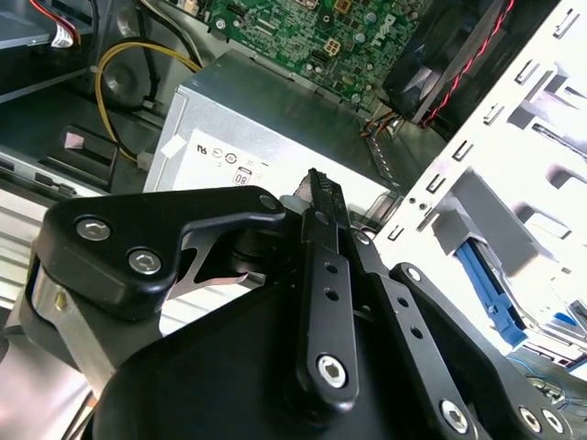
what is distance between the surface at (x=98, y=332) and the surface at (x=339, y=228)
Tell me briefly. Somewhere around 3.2 inches.
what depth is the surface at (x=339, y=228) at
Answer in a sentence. The surface at (x=339, y=228) sits about 4.9 inches away.
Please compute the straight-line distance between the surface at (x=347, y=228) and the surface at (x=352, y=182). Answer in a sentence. I get 3.7 inches.
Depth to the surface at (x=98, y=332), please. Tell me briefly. About 2.6 inches.
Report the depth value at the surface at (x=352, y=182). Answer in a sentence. I'd estimate 8.5 inches.
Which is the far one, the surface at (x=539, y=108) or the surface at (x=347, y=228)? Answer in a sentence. That's the surface at (x=539, y=108).
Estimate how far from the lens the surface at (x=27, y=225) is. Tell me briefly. 9.0 inches or so.
